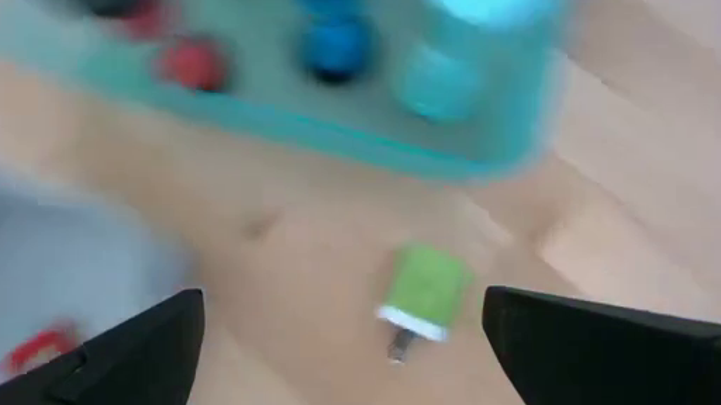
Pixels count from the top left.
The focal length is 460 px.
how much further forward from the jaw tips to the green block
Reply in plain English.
3.7 in along the approach axis.
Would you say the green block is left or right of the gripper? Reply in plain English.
That's right.
